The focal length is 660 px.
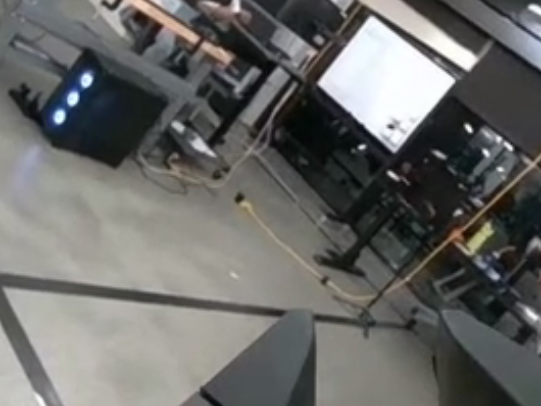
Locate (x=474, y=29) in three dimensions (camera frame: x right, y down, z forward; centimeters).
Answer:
(162.7, -137.6, 519.1)

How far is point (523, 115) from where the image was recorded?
4.89 metres

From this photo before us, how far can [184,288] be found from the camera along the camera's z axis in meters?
3.08

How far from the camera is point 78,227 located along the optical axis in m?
2.89

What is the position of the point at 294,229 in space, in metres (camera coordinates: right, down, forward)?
(0.192, 0.200, 4.926)

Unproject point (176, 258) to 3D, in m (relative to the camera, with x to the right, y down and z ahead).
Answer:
(-0.451, 0.271, 3.262)

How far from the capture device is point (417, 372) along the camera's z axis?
13.547ft

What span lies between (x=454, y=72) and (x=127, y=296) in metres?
3.46

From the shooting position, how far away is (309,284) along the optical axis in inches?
165.33

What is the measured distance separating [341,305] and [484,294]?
97.1 cm

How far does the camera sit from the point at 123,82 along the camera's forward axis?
3393 millimetres

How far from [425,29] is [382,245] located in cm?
178.5

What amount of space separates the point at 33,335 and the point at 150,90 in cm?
171.2

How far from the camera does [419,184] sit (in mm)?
4447

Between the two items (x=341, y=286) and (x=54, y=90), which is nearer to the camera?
(x=54, y=90)

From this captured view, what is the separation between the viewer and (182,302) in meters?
2.95

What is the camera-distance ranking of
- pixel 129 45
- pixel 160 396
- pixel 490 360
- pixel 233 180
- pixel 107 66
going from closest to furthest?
pixel 490 360 < pixel 160 396 < pixel 107 66 < pixel 129 45 < pixel 233 180

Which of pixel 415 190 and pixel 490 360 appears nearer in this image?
pixel 490 360

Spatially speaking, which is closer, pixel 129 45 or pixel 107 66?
pixel 107 66

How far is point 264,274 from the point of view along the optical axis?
386.2 centimetres

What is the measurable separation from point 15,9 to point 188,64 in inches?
39.22

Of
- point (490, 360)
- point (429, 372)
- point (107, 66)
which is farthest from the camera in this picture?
point (429, 372)

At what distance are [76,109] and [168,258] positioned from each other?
87.8 cm
